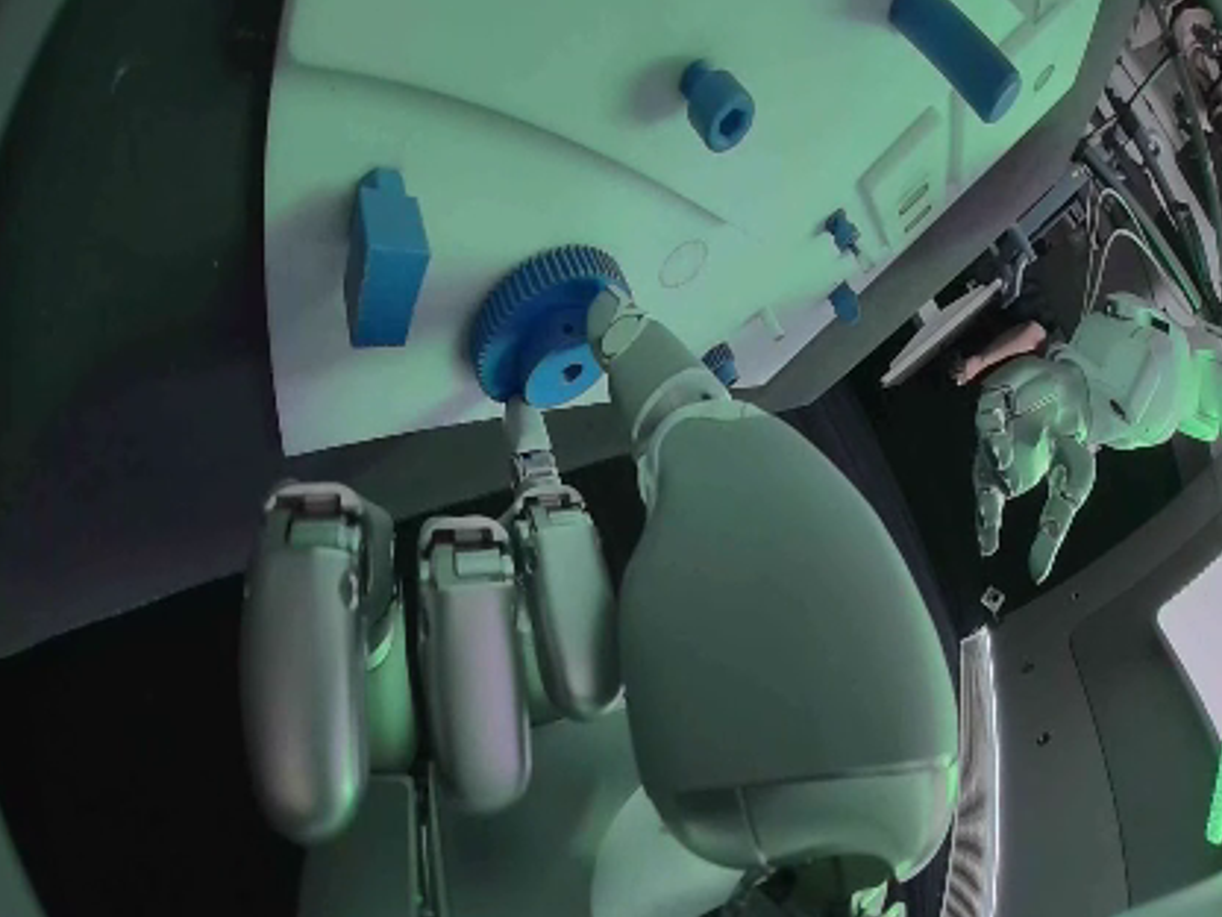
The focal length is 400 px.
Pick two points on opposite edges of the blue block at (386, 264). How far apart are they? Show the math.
Real span ~ 3.1 cm
Edge pixels: (379, 347), (396, 172)
Span in pixels = sqrt((396 - 379)**2 + (347 - 172)**2) = 176 px
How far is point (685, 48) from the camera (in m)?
0.063
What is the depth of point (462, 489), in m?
0.225
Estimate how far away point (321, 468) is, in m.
0.130
